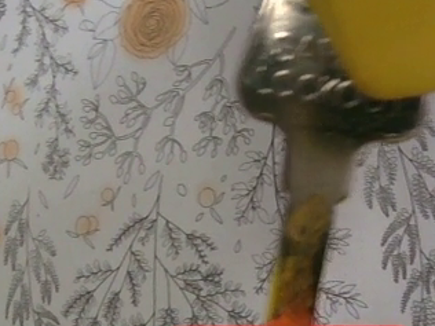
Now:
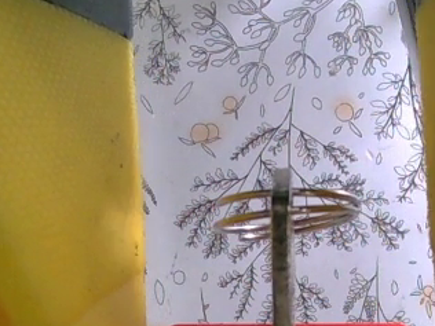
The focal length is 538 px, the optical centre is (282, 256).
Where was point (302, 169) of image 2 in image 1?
out of view
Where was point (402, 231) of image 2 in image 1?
out of view
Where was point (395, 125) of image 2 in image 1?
out of view
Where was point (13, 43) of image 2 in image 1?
out of view
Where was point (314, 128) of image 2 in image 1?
out of view
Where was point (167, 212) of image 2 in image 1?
out of view
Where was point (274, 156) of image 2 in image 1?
out of view
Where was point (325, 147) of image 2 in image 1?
out of view
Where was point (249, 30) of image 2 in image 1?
out of view
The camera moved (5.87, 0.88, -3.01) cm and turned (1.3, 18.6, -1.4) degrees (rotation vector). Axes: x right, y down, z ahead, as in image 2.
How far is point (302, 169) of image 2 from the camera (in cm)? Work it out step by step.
In image 1: out of view, so can't triangulate
Depth ≈ 25.3 cm
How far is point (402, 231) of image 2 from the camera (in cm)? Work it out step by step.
In image 1: out of view, so can't triangulate
Depth ≈ 24.9 cm
